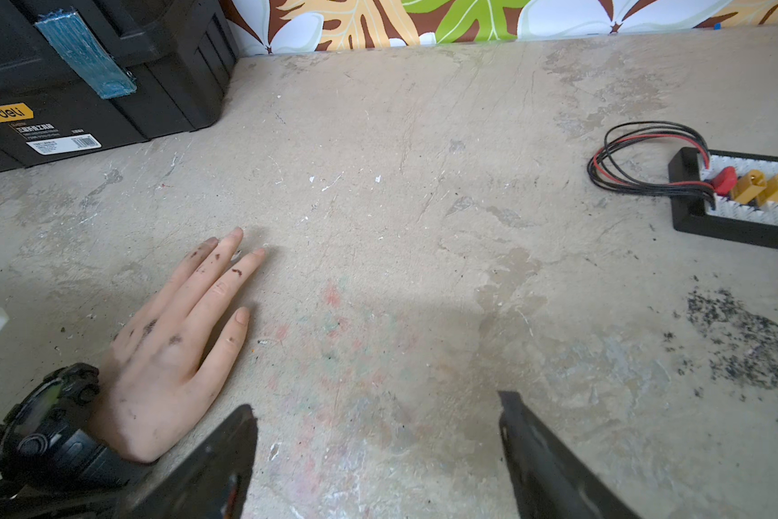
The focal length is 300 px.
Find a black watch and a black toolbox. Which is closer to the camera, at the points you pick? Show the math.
Black watch: pixel (44, 454), depth ≈ 16.0 cm
Black toolbox: pixel (26, 114), depth ≈ 35.8 cm
Compare the depths: 16.0 < 35.8
Closer to the camera: black watch
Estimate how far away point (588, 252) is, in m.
0.23
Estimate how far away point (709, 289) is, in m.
0.20
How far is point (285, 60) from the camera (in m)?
0.46
